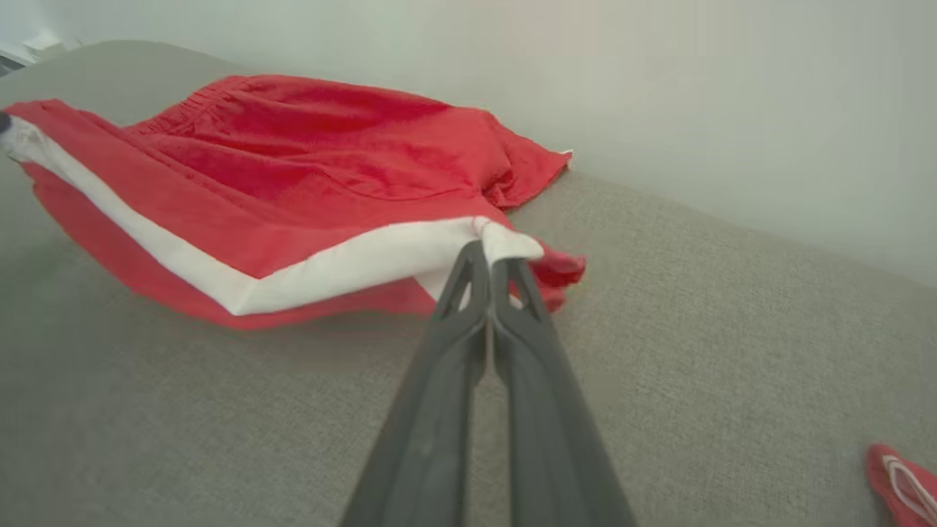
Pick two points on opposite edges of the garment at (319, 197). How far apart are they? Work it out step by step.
Physical size: about 30.4 cm
Endpoints: (52, 215), (551, 182)
Size in pixels = sqrt((551 - 52)^2 + (215 - 182)^2) = 500 px
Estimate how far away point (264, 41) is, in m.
0.635
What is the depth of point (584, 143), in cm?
52.3
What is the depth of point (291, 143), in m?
0.343
